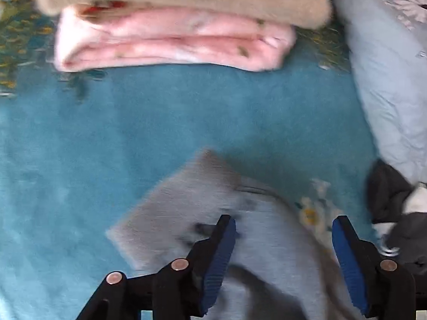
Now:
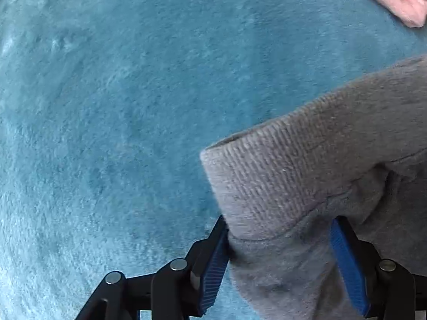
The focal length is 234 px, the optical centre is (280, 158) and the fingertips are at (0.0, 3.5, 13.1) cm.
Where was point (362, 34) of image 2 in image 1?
[211, 104]
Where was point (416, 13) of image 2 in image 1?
[266, 60]
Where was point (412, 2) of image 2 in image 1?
[263, 49]
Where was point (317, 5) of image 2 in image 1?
[167, 101]
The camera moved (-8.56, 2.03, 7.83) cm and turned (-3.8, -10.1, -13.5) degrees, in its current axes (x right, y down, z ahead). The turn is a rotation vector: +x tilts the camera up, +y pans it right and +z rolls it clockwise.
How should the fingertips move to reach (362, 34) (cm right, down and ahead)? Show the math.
Match in image 1: (211, 104)
Lens distortion: too large to triangulate
Estimated depth ≈ 16.9 cm
Right of the camera ≈ 7.0 cm
Down from the camera ≈ -10.6 cm
Offset = (right, down, depth) - fingertips = (7.0, -10.6, 16.9) - (0.0, 3.5, 13.1) = (7.0, -14.1, 3.8) cm
Is that point where the fingertips would close? no
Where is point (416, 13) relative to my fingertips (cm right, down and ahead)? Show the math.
Match in image 1: (266, 60)
Lens distortion: too large to triangulate
Estimated depth ≈ 18.4 cm
Right of the camera ≈ 14.7 cm
Down from the camera ≈ -15.7 cm
Offset = (right, down, depth) - fingertips = (14.7, -15.7, 18.4) - (0.0, 3.5, 13.1) = (14.7, -19.2, 5.3) cm
Is that point where the fingertips would close? no
